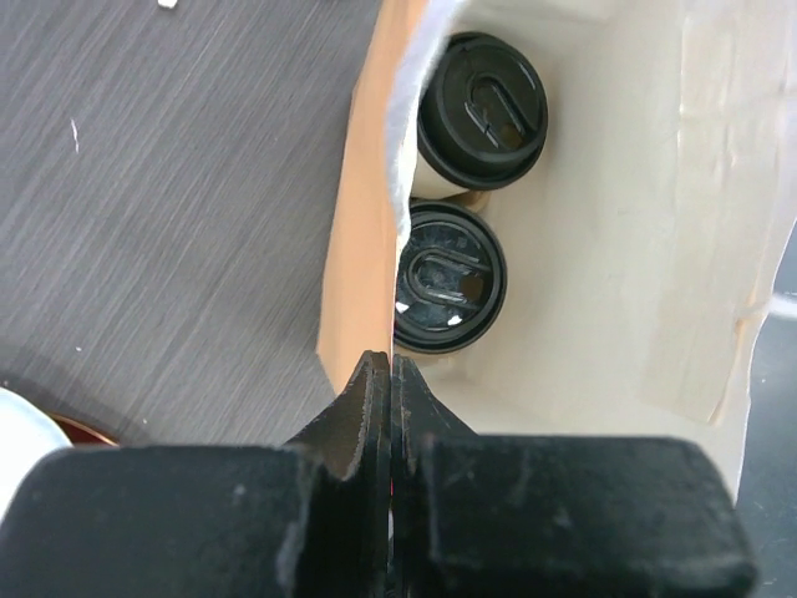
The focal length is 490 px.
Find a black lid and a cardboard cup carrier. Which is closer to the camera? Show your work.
Black lid: pixel (452, 267), depth ≈ 27.8 cm
Cardboard cup carrier: pixel (643, 231), depth ≈ 20.0 cm
Compare the depths: 20.0 < 27.8
Closer to the camera: cardboard cup carrier
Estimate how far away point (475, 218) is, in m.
0.28
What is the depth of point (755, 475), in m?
0.45
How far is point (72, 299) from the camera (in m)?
0.36
